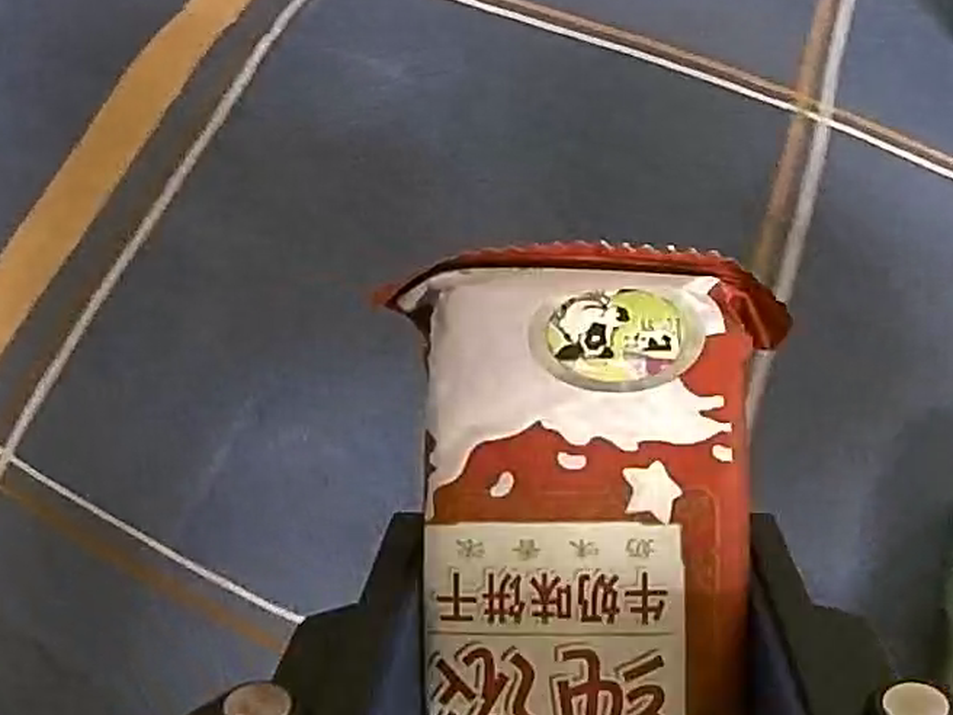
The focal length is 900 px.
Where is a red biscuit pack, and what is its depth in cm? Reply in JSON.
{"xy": [578, 520], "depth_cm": 10.2}
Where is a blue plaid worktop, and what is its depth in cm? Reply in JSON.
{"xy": [69, 215], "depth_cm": 27.0}
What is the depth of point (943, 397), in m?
0.28
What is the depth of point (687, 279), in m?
0.11
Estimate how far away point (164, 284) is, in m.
0.26
